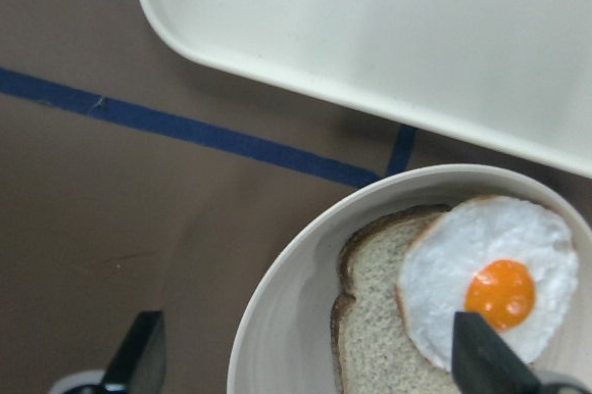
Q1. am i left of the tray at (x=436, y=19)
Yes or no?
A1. yes

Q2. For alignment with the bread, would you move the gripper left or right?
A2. right

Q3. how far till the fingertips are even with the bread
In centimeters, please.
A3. 5.9 cm

